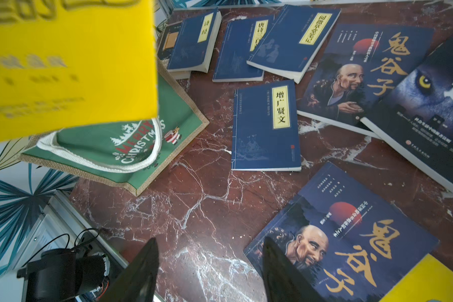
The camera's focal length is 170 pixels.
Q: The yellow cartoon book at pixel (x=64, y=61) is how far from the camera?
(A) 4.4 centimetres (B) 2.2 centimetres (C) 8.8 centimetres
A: C
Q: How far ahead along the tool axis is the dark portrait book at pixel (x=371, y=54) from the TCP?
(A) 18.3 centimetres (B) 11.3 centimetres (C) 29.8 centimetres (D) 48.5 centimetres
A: C
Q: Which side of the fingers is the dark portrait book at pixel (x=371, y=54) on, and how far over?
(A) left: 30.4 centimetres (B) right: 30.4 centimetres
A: B
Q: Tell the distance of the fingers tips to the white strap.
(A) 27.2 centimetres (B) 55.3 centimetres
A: A
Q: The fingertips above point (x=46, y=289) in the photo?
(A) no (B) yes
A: B
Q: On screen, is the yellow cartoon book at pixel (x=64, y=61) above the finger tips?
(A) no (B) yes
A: B
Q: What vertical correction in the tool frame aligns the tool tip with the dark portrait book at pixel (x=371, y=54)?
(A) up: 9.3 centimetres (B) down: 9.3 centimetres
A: A
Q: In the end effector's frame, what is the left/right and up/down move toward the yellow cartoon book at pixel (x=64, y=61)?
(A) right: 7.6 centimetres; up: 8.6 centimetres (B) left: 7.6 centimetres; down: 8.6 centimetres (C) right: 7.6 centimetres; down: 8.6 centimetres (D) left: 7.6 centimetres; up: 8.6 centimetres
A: D
